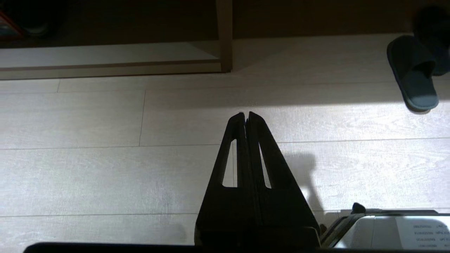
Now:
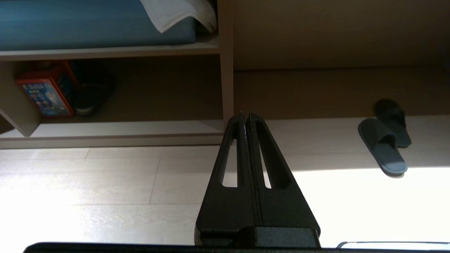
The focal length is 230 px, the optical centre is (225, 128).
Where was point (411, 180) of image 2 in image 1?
[437, 118]
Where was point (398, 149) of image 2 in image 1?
[432, 78]
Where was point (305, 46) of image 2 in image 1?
out of view
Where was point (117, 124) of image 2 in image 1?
[85, 49]
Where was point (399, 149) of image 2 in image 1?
[434, 77]
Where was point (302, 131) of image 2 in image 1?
[317, 54]
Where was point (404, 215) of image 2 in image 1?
[419, 157]
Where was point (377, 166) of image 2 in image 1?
[401, 100]
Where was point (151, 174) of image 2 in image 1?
[137, 111]
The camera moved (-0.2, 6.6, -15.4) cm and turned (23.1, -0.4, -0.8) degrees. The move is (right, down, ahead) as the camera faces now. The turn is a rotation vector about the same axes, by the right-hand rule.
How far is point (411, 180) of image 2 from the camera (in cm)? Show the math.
In image 1: (437, 118)
Lens distortion: small
Corrected for the turn = (437, 118) rotated by (-23.1, 0.4, 0.8) degrees = (455, 218)
Disparity in x = 455 − 411 = 44 px
Pixels from centre = 455 − 225 = 230 px
Depth = (focal length × move right − pixels from centre × move ahead) / disparity = (230 × (-0.2) − 230 × (-15.4)) / 44 = (-46 − (-3542)) / 44 = 3496 / 44 = 79.5 cm
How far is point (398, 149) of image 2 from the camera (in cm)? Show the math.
In image 1: (432, 78)
Lens distortion: small
Corrected for the turn = (432, 78) rotated by (-23.1, 0.4, 0.8) degrees = (434, 175)
Disparity in x = 434 − 398 = 36 px
Pixels from centre = 434 − 225 = 209 px
Depth = (focal length × move right − pixels from centre × move ahead) / disparity = (230 × (-0.2) − 209 × (-15.4)) / 36 = (-46 − (-3218.6)) / 36 = 3172.6 / 36 = 88.1 cm
